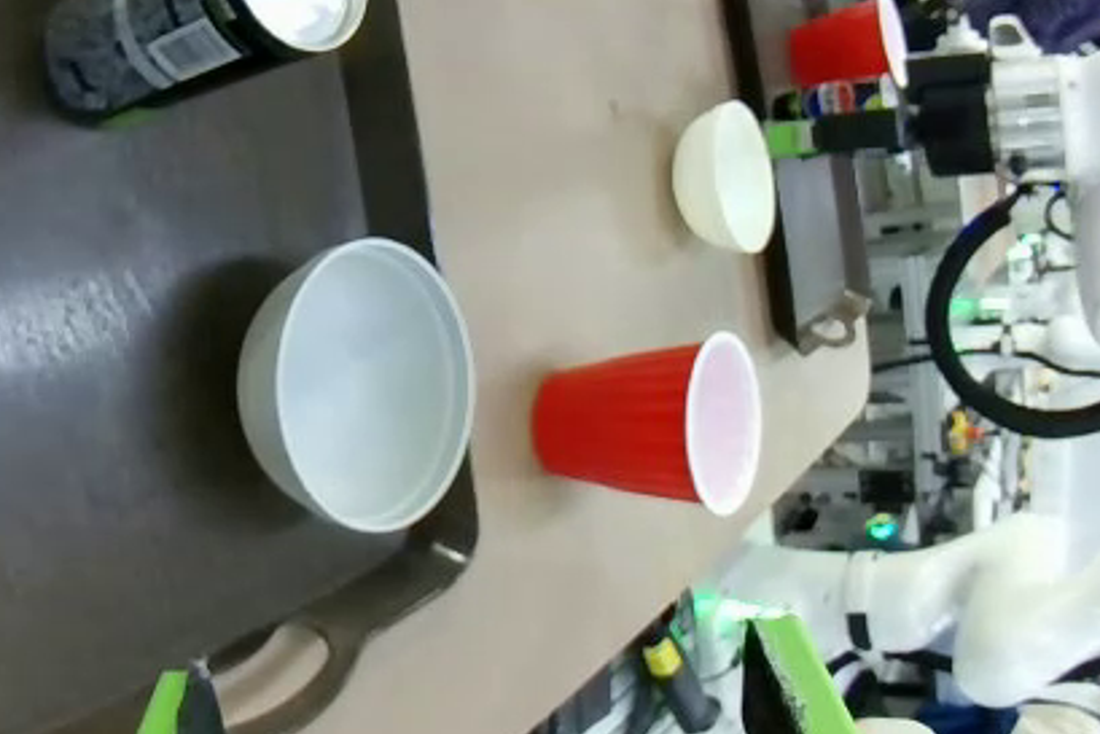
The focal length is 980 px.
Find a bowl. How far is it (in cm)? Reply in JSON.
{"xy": [356, 364], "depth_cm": 42.7}
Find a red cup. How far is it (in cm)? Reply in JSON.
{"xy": [660, 423], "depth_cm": 47.7}
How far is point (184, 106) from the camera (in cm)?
38.9
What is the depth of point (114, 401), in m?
0.358
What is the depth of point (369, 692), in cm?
44.7
